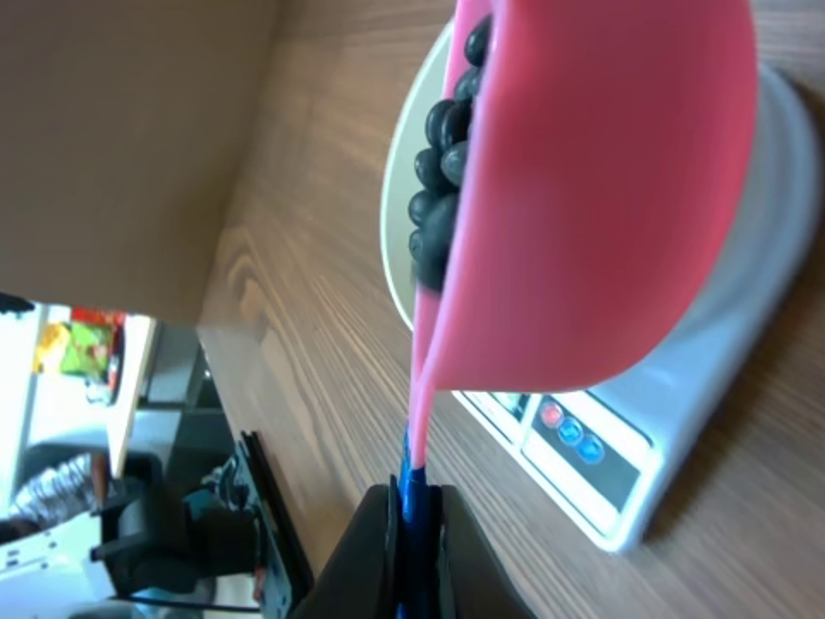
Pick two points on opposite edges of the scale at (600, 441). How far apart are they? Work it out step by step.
True size ≈ 18.6 cm
Edge pixels: (536, 480), (821, 172)
Size in the image = √((821 - 536)² + (480 - 172)²) = 420 px
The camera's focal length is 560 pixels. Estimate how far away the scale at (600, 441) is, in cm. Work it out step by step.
Depth = focal length · true size / size in the image = 560 · 18.6 / 420 = 24.8 cm
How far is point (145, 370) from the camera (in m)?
2.296
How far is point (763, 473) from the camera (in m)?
0.218
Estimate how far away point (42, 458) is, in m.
2.603
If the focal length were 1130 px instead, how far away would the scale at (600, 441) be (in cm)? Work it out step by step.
Depth = focal length · true size / size in the image = 1130 · 18.6 / 420 = 50.0 cm
